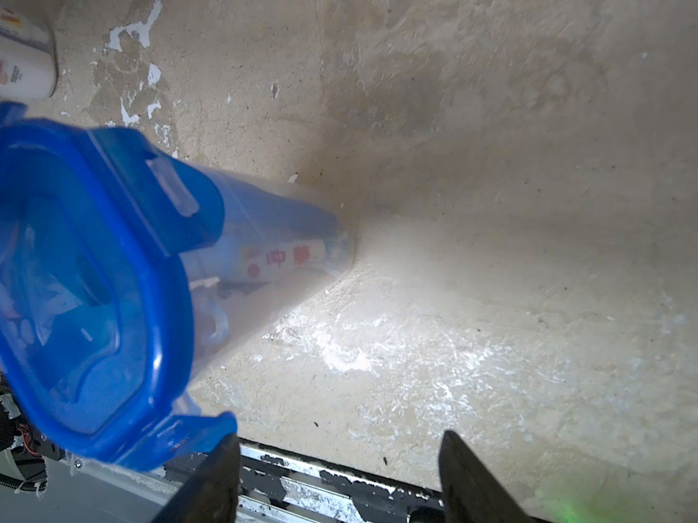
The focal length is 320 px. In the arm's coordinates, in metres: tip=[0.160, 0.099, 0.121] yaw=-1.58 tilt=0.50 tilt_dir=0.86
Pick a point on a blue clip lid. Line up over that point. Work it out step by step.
Blue clip lid: pixel (85, 211)
Spot straight below the gripper: (409, 331)
Offset right in the image ≈ -0.050 m
Offset up in the image ≈ 0.066 m
Image right, in the arm's axes = (cos(yaw), sin(yaw)) = (cos(-1.58), sin(-1.58)) = (-0.009, -1.000)
Image up, in the arm's axes = (-sin(yaw), cos(yaw)) = (1.000, -0.009)
Move = offset right × image right + offset up × image up = -0.050 × (-0.009, -1.000) + 0.066 × (1.000, -0.009) = (0.066, 0.049) m
New position = tip + move = (0.160, 0.099) + (0.066, 0.049) = (0.226, 0.148) m
Length of the move = √(0.066² + 0.049²) = 0.082 m
Lined up to begin with (within 0.02 m)? 0.082 ≥ 0.02, so no
